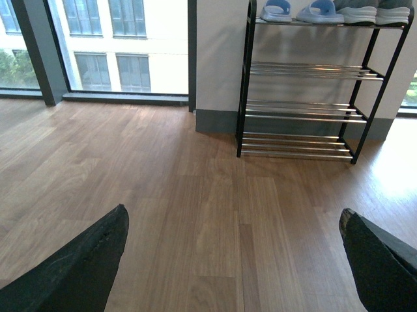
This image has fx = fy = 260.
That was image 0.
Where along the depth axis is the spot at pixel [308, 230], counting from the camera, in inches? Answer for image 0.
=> 29.4
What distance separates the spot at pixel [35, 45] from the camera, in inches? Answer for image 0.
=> 54.9
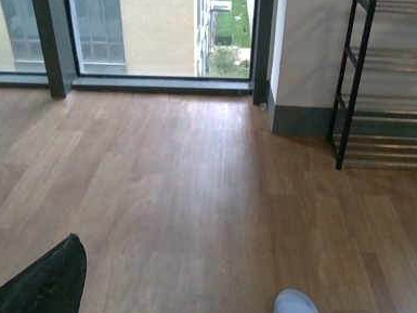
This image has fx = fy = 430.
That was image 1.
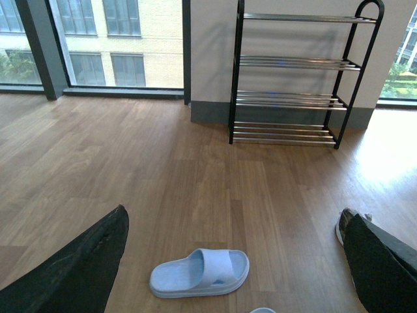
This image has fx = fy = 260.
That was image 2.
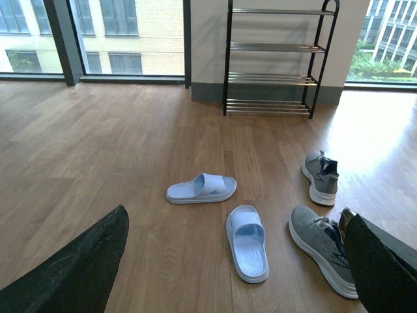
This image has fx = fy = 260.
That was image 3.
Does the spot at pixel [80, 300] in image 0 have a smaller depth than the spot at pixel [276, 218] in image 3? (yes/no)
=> yes
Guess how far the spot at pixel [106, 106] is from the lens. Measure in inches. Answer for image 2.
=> 61.0
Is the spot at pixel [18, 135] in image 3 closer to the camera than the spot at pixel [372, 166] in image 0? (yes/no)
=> no
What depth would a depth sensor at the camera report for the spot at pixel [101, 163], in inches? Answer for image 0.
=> 40.4
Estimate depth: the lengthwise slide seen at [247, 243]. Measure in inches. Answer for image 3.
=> 26.2
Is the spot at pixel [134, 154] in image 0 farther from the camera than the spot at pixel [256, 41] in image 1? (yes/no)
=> no
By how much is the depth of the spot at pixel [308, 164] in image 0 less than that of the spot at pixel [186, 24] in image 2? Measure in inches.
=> 15.6
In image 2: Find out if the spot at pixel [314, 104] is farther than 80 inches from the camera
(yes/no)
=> no
